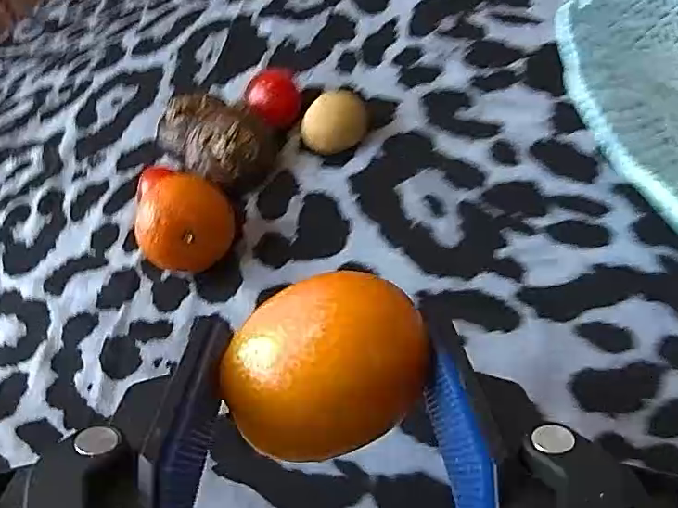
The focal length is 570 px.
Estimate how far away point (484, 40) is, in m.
0.265
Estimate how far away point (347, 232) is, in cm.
22.0
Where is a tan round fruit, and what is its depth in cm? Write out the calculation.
Location: (333, 124)
Edge pixels: (301, 130), (366, 113)
Size in the image = sqrt((366 - 301)^2 + (130 - 113)^2) = 67 px
Physical size: about 2.9 cm
Distance from the camera = focal length * physical size / size in the image = 570 * 2.9 / 67 = 24.7 cm
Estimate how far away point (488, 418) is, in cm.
8.0
